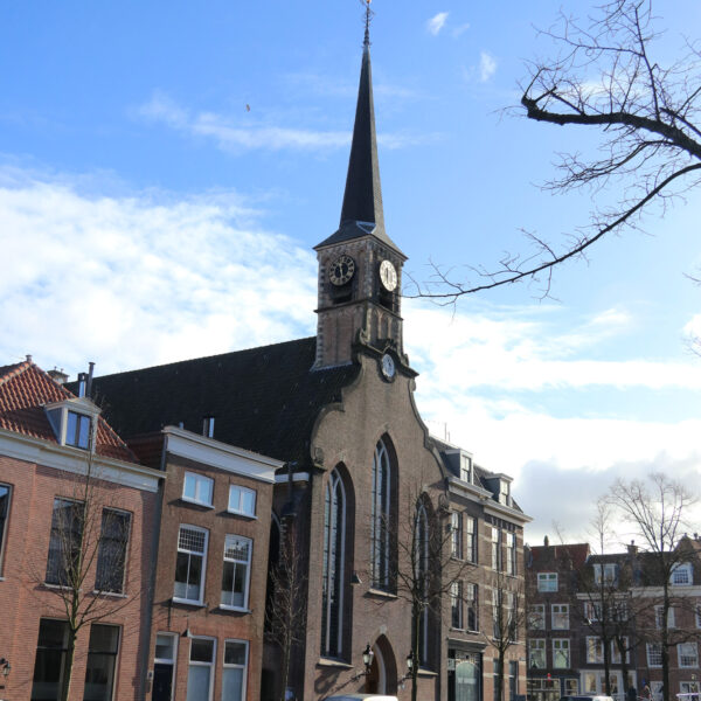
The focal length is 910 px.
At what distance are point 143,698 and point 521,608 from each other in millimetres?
32604

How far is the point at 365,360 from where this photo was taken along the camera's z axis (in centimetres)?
4075

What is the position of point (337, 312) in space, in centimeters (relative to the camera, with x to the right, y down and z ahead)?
(-63, -178, 4262)

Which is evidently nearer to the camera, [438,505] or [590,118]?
[590,118]

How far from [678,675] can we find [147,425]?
47620 mm

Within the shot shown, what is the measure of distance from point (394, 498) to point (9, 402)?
20.1m

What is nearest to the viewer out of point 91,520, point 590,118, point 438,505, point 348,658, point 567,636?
point 590,118

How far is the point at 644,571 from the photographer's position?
67625mm

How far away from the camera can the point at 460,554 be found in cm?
4650

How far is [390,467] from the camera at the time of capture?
41500 millimetres

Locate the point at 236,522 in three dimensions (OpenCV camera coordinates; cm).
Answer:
(-389, 589, 3108)

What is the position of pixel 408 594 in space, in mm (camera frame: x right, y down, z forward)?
(2553, 10752, 40156)

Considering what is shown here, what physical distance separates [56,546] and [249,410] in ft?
56.3

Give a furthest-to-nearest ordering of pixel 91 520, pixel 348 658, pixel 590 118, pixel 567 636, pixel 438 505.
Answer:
pixel 567 636, pixel 438 505, pixel 348 658, pixel 91 520, pixel 590 118

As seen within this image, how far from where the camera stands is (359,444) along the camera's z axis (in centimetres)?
3919

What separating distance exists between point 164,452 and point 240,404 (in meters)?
13.7

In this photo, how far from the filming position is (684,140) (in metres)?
8.10

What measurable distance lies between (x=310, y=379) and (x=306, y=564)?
32.1 ft

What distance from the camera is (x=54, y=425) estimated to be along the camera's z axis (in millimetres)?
25812

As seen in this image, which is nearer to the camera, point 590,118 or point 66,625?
point 590,118

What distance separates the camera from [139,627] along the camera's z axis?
27.0 meters

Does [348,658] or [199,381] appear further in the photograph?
[199,381]

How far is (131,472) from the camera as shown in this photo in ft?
89.4
